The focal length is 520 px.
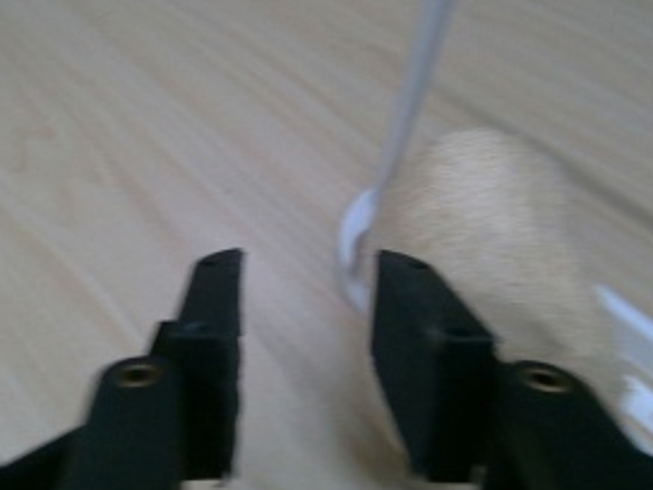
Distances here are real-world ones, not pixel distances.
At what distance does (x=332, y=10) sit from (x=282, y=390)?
0.739ft

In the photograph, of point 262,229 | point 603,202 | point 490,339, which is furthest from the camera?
point 603,202

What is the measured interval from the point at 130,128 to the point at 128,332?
0.106m

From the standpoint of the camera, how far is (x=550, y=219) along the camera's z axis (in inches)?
5.81

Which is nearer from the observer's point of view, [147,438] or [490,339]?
[147,438]

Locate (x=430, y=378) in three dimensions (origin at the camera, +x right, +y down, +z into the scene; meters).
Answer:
(0.015, 0.019, 0.077)

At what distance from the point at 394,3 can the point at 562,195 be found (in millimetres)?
203

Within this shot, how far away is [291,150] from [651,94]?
18.4 cm

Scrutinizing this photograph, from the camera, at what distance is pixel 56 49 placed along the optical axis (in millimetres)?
266

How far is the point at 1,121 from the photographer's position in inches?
9.16

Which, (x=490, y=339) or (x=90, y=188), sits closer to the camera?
(x=490, y=339)

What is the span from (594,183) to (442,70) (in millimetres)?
92

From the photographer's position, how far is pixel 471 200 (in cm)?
14.9

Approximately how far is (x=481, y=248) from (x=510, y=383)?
0.072m

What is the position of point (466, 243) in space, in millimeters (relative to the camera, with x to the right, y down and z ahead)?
(36, 0, 143)

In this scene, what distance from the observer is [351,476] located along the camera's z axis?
162mm

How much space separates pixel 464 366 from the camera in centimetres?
7.6

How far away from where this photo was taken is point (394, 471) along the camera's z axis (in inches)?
6.48

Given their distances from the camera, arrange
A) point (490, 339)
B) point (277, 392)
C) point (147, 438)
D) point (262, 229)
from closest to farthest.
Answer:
point (147, 438) → point (490, 339) → point (277, 392) → point (262, 229)

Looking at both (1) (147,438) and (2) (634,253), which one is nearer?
(1) (147,438)

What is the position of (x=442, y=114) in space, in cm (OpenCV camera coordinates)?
(5.5, -6.3, 26.1)

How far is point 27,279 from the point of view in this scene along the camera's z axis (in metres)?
0.187

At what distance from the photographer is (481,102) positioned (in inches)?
10.58
